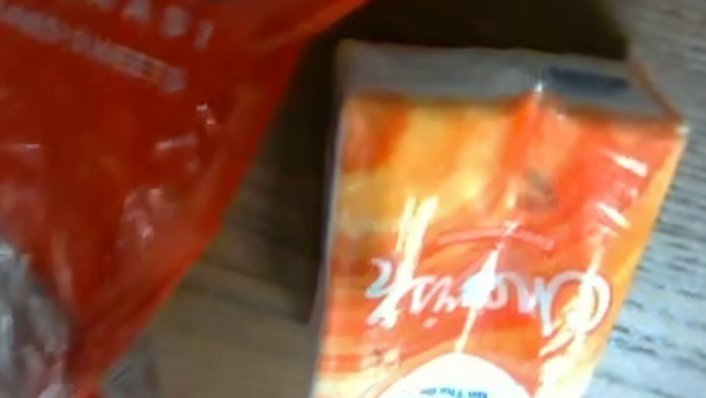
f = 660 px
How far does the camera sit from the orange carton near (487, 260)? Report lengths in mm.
102 millimetres

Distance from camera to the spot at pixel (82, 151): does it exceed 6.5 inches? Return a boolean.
false

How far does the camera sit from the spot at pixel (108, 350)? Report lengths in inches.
3.8 inches

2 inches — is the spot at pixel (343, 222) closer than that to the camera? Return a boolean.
false

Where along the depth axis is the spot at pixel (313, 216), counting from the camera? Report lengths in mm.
138 millimetres

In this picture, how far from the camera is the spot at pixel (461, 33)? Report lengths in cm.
11.7 centimetres

